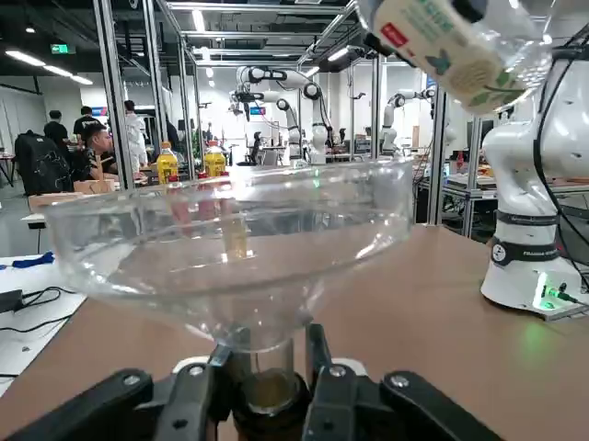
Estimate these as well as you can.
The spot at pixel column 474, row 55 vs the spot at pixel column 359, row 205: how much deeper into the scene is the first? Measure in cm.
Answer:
20.5 centimeters
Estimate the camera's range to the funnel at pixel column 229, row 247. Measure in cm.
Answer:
11.4 centimeters
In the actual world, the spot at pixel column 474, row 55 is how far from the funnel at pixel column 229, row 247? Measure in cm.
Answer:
33.2 centimeters
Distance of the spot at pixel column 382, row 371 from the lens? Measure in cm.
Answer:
58.7 centimeters
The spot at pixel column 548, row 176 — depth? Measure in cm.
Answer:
69.6 centimeters
